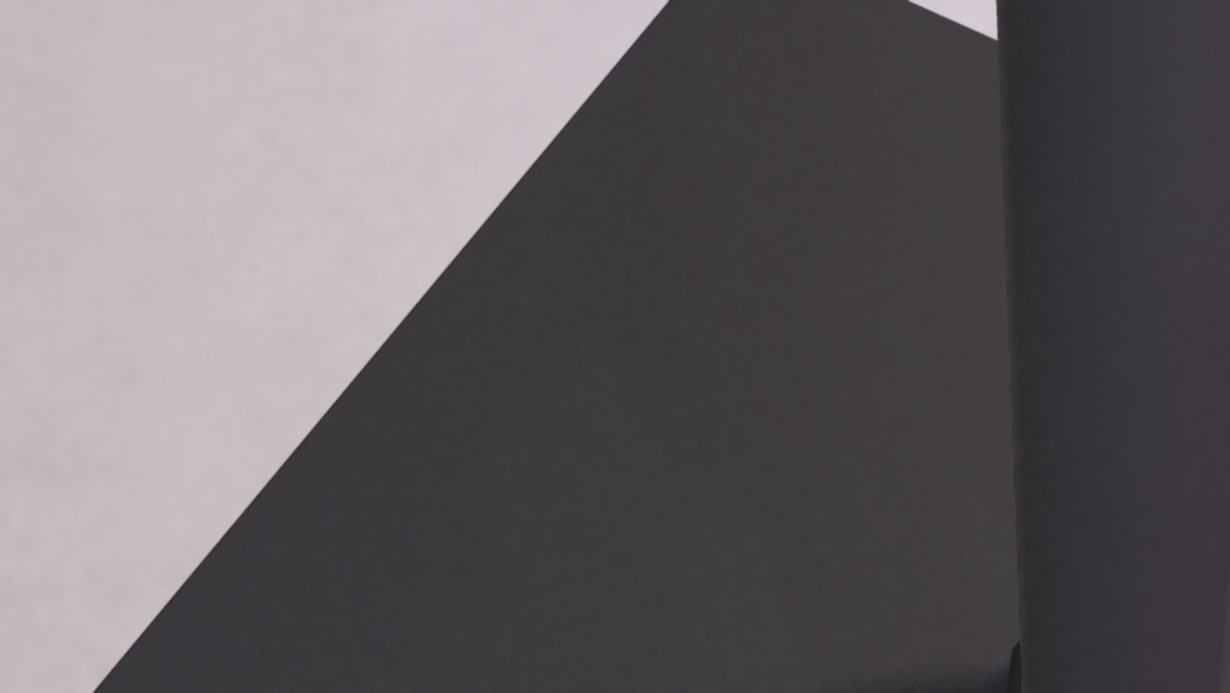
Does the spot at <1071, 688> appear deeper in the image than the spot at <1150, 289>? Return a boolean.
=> True
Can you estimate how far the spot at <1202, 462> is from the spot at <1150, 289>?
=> 2 inches
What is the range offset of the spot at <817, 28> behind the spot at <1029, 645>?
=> 19 inches
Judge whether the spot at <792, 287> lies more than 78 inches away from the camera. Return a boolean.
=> False
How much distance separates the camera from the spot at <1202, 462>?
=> 21 inches
